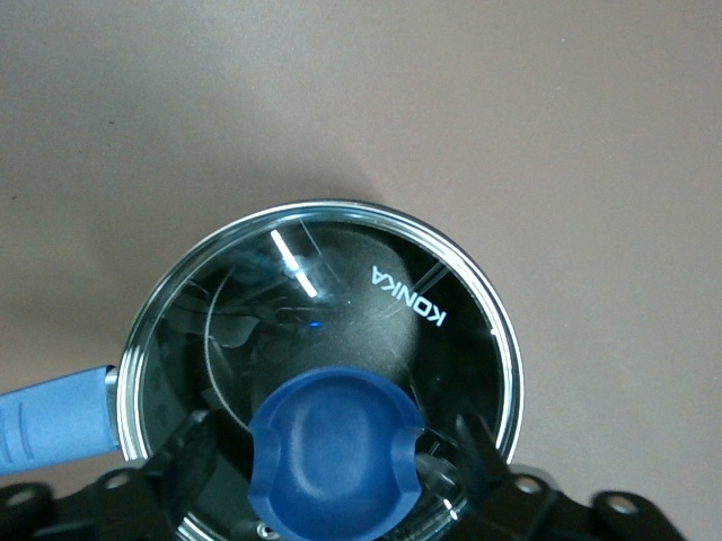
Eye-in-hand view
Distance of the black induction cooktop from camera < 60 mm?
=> I can't spot any black induction cooktop.
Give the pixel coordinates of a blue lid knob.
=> 337,452
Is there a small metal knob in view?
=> no
